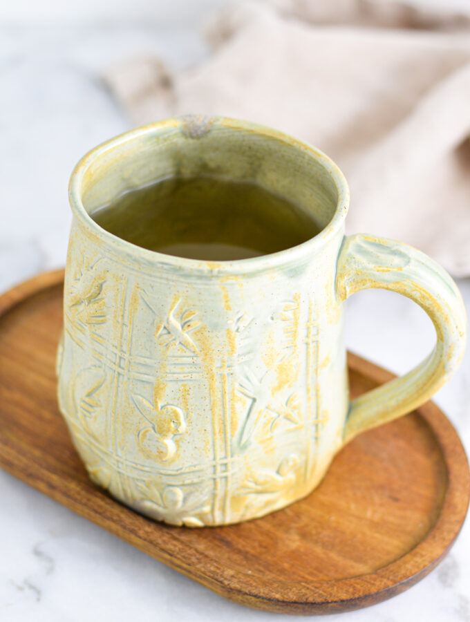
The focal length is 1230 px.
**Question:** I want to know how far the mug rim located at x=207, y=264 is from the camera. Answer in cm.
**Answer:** 34cm

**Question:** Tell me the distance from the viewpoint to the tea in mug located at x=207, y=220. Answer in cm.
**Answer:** 42cm

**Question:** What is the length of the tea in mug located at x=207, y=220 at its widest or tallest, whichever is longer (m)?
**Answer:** 0.08m

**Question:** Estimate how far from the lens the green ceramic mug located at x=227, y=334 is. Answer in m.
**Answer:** 0.35m

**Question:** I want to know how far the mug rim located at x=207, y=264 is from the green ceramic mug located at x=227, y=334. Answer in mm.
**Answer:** 23mm

